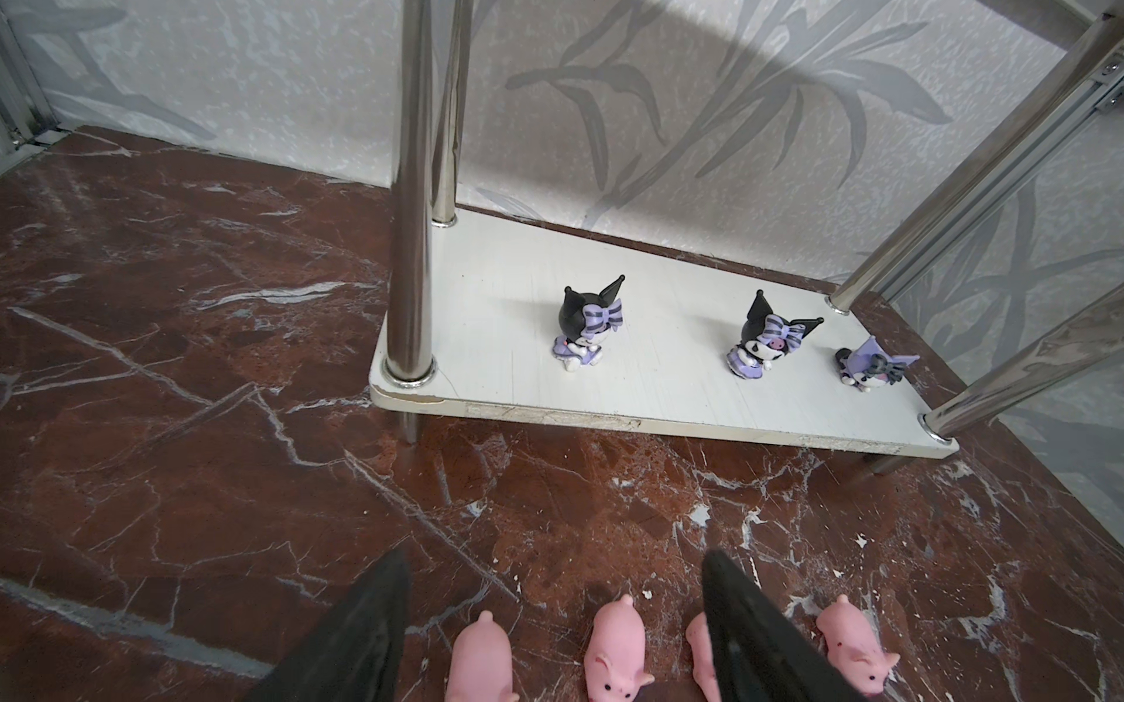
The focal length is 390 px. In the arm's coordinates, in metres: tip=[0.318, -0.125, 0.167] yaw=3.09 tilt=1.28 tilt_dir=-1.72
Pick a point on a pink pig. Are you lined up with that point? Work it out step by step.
Pink pig: at (856, 654)
Where the gripper would land if lowered vertically: (466, 679)
Offset right in the image ≈ 0.244 m
Offset up in the image ≈ 0.020 m
Image right, in the arm's axes = (cos(yaw), sin(yaw)) = (cos(3.09), sin(3.09)) = (-0.999, 0.052)
Image up, in the arm's axes = (-sin(yaw), cos(yaw)) = (-0.052, -0.999)
Move = offset right × image right + offset up × image up = 0.244 × (-0.999, 0.052) + 0.020 × (-0.052, -0.999) = (-0.245, -0.007) m
Goal = tip + move = (0.318, -0.125) + (-0.245, -0.007) = (0.073, -0.132) m
Distance to move = √((-0.245)² + (-0.007)²) = 0.245 m
Lined up (within 0.02 m)? 0.245 ≥ 0.02, so no
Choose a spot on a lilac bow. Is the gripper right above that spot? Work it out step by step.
Lilac bow: at (599, 315)
Where the gripper would land if lowered vertically: (466, 679)
Offset right in the image ≈ 0.041 m
Offset up in the image ≈ 0.153 m
Image right, in the arm's axes = (cos(yaw), sin(yaw)) = (cos(3.09), sin(3.09)) = (-0.999, 0.052)
Image up, in the arm's axes = (-sin(yaw), cos(yaw)) = (-0.052, -0.999)
Move = offset right × image right + offset up × image up = 0.041 × (-0.999, 0.052) + 0.153 × (-0.052, -0.999) = (-0.049, -0.151) m
Goal = tip + move = (0.318, -0.125) + (-0.049, -0.151) = (0.269, -0.276) m
Distance to move = √((-0.049)² + (-0.151)²) = 0.159 m
Lined up (within 0.02 m)? 0.159 ≥ 0.02, so no
